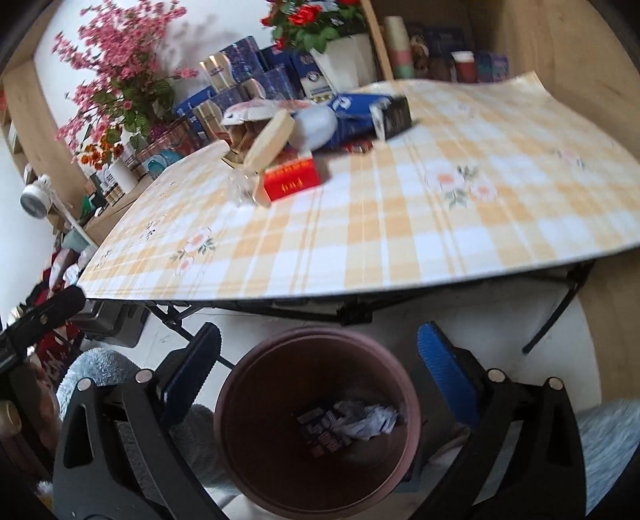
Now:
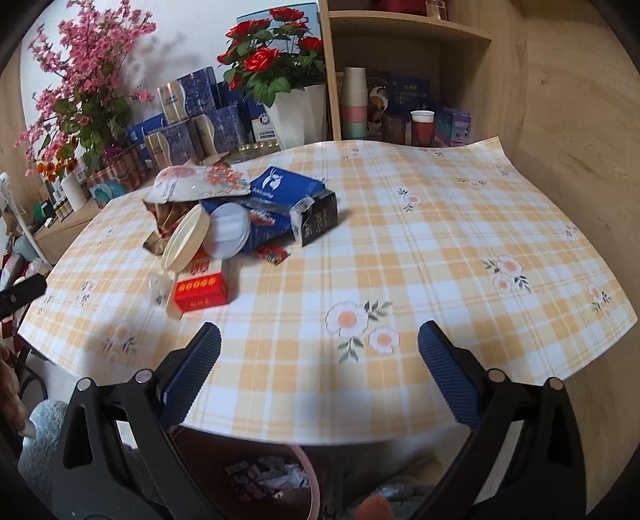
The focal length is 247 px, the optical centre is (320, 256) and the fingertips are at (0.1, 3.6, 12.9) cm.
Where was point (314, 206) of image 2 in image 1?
[391, 107]
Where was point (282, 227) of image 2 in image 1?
[364, 125]
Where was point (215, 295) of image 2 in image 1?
[309, 173]
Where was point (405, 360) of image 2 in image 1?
[508, 205]
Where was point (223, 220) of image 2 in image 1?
[308, 117]
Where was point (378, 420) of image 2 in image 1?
[503, 251]
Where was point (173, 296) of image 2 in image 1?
[262, 185]
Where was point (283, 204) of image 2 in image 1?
[358, 113]
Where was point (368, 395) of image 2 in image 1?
[486, 231]
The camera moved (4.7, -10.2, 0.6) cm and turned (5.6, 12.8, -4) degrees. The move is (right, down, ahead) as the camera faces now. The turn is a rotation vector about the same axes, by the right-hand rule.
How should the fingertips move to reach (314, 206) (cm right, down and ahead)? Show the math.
Match in image 1: (391, 107)
Lens distortion: too large to triangulate
Depth ~ 28.6 cm
Right of the camera = (x - centre x) * depth / focal length = (314 - 320) * 28.6 / 247 = -0.7 cm
Down from the camera = (y - centre y) * depth / focal length = (206 - 256) * 28.6 / 247 = -5.8 cm
Offset = (right, down, depth) - fingertips = (-0.7, -5.8, 28.6) - (0.1, 3.6, 12.9) = (-0.8, -9.4, 15.7) cm
Between the fingers? no
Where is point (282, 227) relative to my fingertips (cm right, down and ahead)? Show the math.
Match in image 1: (364, 125)
Lens distortion: too large to triangulate
Depth ~ 29.5 cm
Right of the camera = (x - centre x) * depth / focal length = (282 - 320) * 29.5 / 247 = -4.5 cm
Down from the camera = (y - centre y) * depth / focal length = (227 - 256) * 29.5 / 247 = -3.5 cm
Offset = (right, down, depth) - fingertips = (-4.5, -3.5, 29.5) - (0.1, 3.6, 12.9) = (-4.6, -7.1, 16.6) cm
Between the fingers? no
